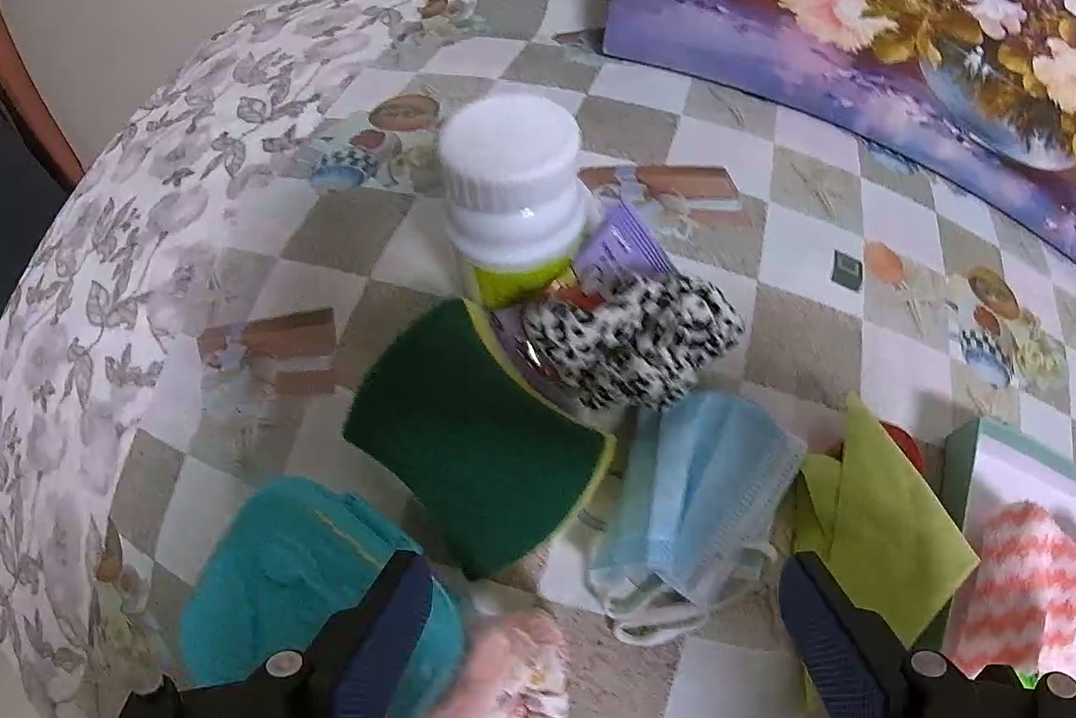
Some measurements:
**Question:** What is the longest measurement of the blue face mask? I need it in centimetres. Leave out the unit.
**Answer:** 10.0

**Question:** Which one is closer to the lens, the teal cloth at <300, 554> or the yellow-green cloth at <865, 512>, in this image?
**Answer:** teal cloth

